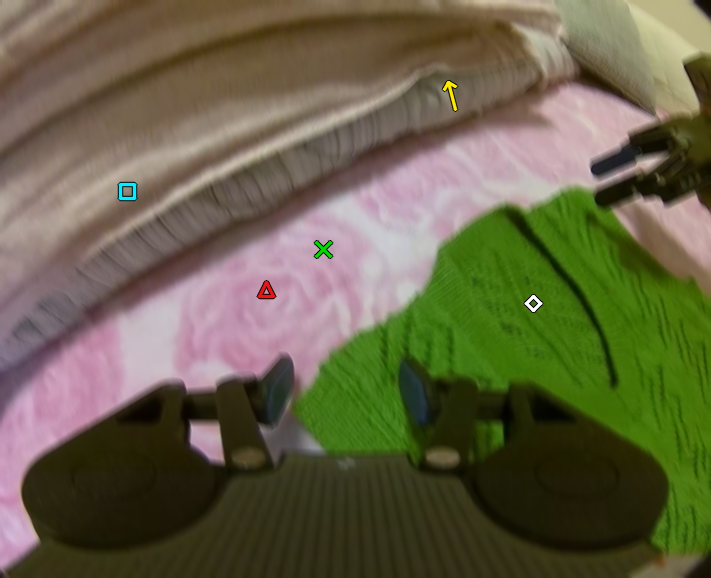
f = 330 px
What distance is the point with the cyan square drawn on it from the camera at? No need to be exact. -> roughly 14 centimetres
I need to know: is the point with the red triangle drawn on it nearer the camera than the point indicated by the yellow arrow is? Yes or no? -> yes
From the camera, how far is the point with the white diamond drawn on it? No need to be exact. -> roughly 17 centimetres
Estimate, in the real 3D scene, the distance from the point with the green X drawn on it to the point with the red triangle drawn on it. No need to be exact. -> roughly 4 centimetres
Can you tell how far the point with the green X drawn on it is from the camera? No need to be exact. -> roughly 19 centimetres
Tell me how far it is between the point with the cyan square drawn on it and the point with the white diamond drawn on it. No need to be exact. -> roughly 23 centimetres
